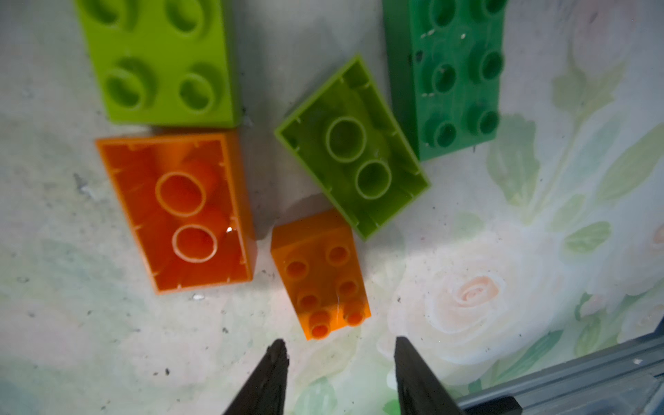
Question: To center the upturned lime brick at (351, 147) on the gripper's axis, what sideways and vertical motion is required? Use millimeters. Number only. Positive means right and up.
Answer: [5, 72]

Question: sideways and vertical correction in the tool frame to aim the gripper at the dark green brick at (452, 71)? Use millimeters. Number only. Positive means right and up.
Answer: [36, 92]

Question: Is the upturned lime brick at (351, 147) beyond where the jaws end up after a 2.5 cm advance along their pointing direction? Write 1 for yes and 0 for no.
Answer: 0

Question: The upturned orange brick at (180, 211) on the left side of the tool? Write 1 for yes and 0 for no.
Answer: 1

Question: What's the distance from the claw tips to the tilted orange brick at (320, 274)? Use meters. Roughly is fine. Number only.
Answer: 0.03

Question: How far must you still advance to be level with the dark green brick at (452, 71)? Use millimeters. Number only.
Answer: 22

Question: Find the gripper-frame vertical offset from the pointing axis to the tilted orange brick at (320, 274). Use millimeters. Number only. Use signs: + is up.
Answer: 25

